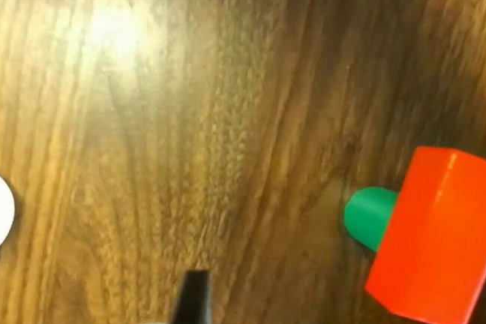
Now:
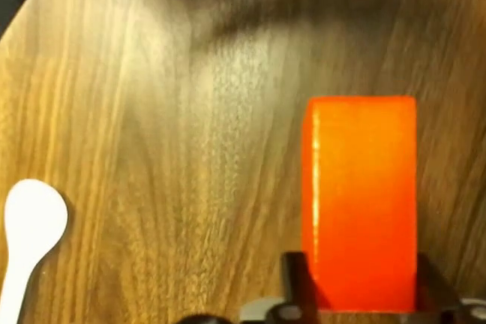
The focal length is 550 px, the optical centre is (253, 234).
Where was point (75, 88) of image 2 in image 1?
[26, 36]
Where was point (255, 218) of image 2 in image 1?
[263, 211]
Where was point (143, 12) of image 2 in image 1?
out of view
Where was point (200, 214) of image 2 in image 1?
[195, 206]
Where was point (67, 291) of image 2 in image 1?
[10, 312]
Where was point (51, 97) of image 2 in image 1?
out of view
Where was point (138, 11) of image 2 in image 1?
out of view
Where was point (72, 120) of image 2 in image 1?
[21, 80]
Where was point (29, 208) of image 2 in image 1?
out of view
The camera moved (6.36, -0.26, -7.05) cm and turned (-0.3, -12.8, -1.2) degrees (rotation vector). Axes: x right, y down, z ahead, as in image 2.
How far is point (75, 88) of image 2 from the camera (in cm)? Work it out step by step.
Same point in image 1: (26, 36)
Lens distortion: small
With the camera's turn undone = (26, 36) rotated by (0.3, 12.8, 1.2) degrees = (163, 42)
Parallax in x = 163 - 75 = 88 px
Pixels from centre = 163 - 253 = -90 px
Depth = (focal length * move right - pixels from centre * move ahead) / parallax = (550 * 6.36 - (-90) * (-7.05)) / 88 = (3498 - 634.5) / 88 = 2863.5 / 88 = 32.5 cm
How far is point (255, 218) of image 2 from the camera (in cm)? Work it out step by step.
Same point in image 1: (263, 211)
Lens distortion: small
With the camera's turn undone = (263, 211) rotated by (0.3, 12.8, 1.2) degrees = (389, 209)
Parallax in x = 389 - 255 = 134 px
Pixels from centre = 389 - 253 = 136 px
Depth = (focal length * move right - pixels from centre * move ahead) / parallax = (550 * 6.36 - 136 * (-7.05)) / 134 = (3498 - (-958.8)) / 134 = 4456.8 / 134 = 33.3 cm
